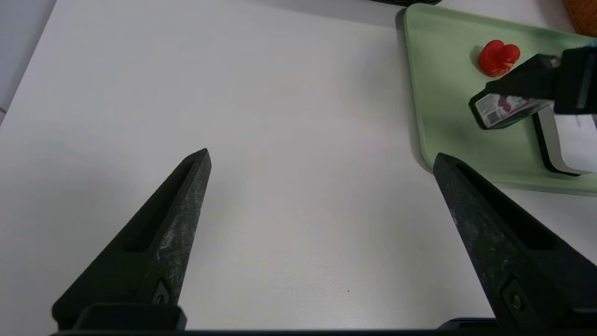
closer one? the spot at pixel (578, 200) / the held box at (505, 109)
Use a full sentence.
The spot at pixel (578, 200) and the held box at (505, 109) differ in depth, and the closer of them is the held box at (505, 109).
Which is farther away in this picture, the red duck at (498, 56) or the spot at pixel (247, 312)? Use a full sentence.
Of the pair the red duck at (498, 56) and the spot at pixel (247, 312), the one farther out is the red duck at (498, 56).
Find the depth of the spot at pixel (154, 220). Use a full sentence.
The spot at pixel (154, 220) has a depth from the camera of 85 mm.
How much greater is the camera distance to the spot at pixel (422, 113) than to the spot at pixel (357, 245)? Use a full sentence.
Compared with the spot at pixel (357, 245), the spot at pixel (422, 113) is farther from the lens by 74 mm.
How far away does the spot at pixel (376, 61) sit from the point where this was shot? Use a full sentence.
From where the picture was taken, the spot at pixel (376, 61) is about 391 mm away.
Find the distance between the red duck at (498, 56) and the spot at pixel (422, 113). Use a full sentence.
The 3D distance between the red duck at (498, 56) and the spot at pixel (422, 113) comes to 140 mm.
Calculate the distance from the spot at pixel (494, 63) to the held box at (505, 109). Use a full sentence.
Taking depth into account, the spot at pixel (494, 63) and the held box at (505, 109) are 136 mm apart.
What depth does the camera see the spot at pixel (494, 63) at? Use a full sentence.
Measured from the camera, the spot at pixel (494, 63) is 400 mm away.
